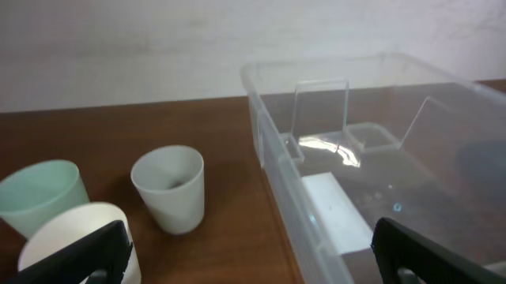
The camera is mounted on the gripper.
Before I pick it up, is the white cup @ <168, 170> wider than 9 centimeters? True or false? False
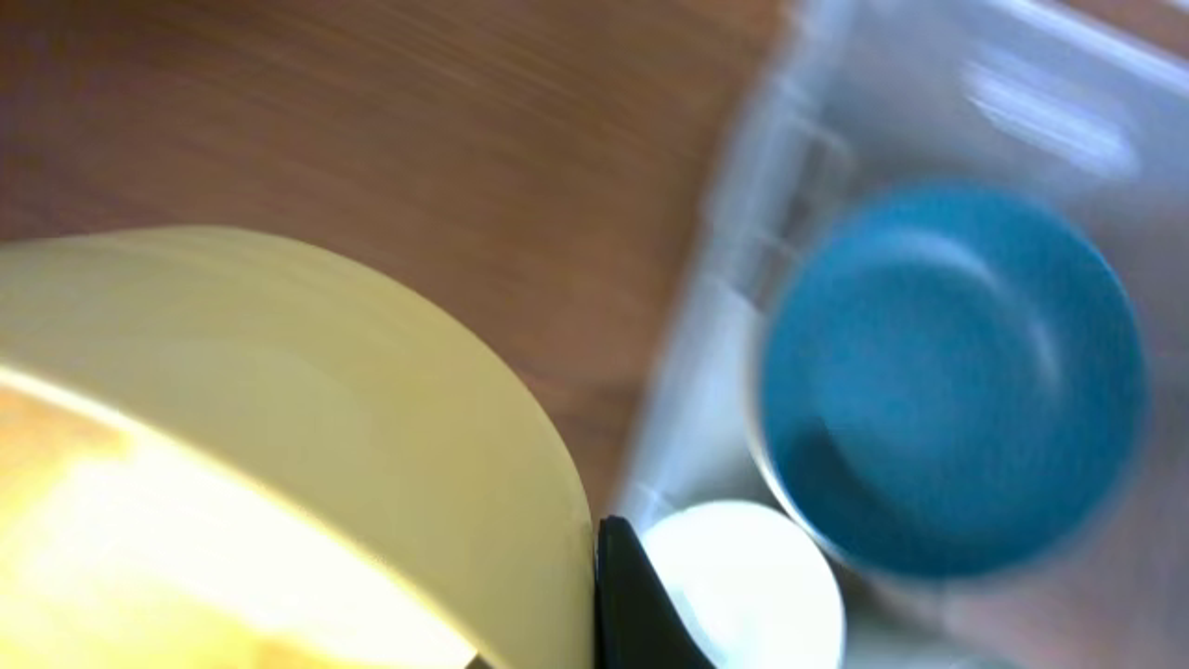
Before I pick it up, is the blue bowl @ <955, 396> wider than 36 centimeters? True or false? False
